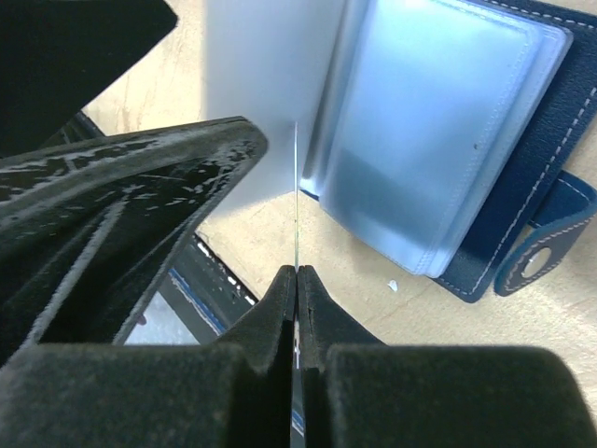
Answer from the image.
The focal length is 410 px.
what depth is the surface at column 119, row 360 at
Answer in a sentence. In camera coordinates, the surface at column 119, row 360 has a depth of 0.033 m.
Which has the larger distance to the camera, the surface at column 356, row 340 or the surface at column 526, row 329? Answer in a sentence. Of the surface at column 356, row 340 and the surface at column 526, row 329, the one farther from the camera is the surface at column 526, row 329.
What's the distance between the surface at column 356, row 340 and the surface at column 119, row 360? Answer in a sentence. In the real scene, the surface at column 356, row 340 and the surface at column 119, row 360 are separated by 0.055 m, point to point.
